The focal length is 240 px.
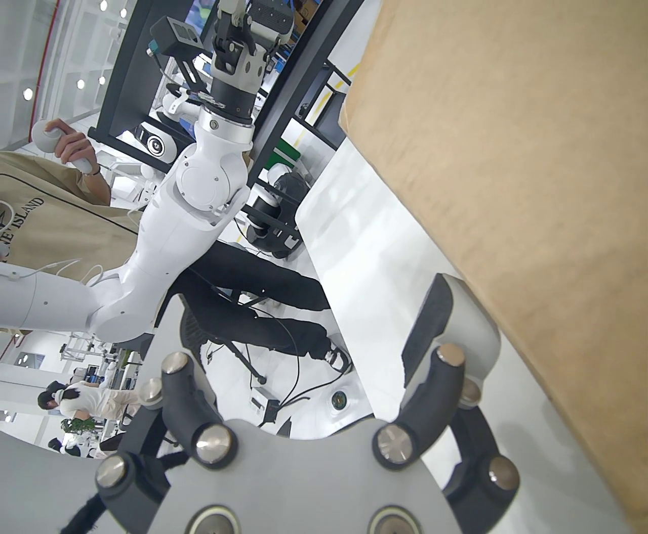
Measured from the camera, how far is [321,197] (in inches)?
20.13

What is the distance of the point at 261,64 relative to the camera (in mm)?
291

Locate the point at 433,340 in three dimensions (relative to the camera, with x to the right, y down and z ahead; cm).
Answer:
(3.8, 2.3, 7.9)

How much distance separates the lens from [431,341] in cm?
8.0

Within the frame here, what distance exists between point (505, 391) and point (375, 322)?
5.67 inches

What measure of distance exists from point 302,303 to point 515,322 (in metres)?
0.945

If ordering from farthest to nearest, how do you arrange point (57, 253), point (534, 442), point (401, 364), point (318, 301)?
point (318, 301) → point (57, 253) → point (401, 364) → point (534, 442)

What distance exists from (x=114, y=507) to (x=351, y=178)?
471mm

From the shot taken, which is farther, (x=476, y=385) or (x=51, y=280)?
(x=51, y=280)

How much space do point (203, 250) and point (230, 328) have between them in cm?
44.6

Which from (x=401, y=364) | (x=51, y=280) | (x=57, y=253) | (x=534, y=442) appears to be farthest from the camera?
(x=57, y=253)

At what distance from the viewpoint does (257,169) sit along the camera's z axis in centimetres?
63.0

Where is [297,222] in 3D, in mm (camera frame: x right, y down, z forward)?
(-42, -106, 561)

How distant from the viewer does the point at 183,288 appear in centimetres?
70.6

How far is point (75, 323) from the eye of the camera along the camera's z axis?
14.72 inches

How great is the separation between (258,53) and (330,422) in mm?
782

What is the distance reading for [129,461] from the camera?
6.0 centimetres

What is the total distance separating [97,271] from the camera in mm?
594

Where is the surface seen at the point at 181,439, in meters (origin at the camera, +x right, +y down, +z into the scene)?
(-0.034, 0.043, 0.061)

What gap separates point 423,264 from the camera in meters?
0.273

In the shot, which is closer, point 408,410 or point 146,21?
point 408,410

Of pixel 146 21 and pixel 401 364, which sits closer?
pixel 401 364

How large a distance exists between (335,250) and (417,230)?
152 millimetres
